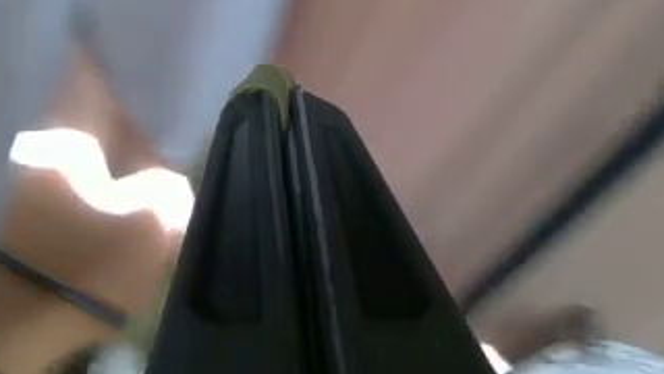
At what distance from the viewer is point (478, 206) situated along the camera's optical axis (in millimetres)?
843

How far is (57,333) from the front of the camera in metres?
0.85

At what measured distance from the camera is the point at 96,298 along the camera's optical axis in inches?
35.20

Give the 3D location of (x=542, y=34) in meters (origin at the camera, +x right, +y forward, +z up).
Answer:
(0.198, 0.667, 0.145)

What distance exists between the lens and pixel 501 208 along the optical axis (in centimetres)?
83.4

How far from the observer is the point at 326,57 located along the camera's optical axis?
740 mm

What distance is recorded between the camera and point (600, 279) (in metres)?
0.86

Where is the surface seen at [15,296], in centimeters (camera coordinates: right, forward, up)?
(-41.7, 85.7, -14.6)

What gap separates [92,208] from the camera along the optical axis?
3.146 feet

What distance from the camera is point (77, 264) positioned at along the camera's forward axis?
0.90 metres

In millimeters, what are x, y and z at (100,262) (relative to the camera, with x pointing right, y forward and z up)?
(-321, 919, -107)

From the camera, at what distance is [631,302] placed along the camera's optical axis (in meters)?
0.87
